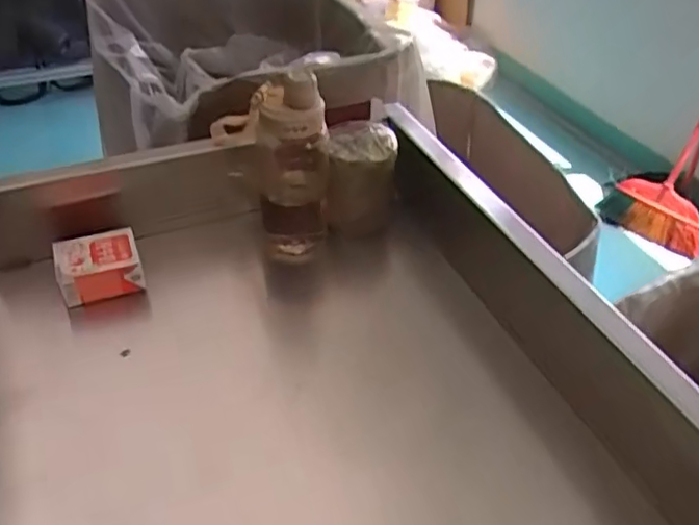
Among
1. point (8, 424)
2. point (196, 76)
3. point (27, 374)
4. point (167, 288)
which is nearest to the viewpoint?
point (8, 424)

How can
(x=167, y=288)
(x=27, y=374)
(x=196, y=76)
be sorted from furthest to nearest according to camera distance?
(x=196, y=76) > (x=167, y=288) > (x=27, y=374)

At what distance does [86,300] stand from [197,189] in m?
0.193

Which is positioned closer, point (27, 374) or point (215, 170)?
point (27, 374)

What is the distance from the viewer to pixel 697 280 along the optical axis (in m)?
0.871

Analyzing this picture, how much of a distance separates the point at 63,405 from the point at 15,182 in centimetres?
25.2

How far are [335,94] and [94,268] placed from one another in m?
0.436

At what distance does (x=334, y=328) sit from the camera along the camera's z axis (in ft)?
2.316

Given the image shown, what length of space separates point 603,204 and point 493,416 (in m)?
1.896

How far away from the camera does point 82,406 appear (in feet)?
2.000

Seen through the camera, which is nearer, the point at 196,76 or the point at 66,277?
the point at 66,277

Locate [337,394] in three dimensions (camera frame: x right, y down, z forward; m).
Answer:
(-0.012, 0.130, 0.631)

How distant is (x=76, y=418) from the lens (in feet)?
1.951

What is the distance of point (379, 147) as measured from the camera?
0.762 meters

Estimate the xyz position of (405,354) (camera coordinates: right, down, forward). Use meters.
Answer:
(0.057, 0.094, 0.650)

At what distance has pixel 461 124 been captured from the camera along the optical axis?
5.291ft

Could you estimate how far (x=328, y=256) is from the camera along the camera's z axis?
777 mm

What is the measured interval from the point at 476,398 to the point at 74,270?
1.445 feet

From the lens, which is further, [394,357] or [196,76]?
[196,76]

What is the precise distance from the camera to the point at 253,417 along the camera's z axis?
24.03 inches

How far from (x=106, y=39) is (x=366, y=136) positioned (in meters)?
0.643

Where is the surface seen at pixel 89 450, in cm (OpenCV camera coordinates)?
(-23.0, 16.6, 56.7)

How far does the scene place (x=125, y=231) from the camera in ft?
2.398
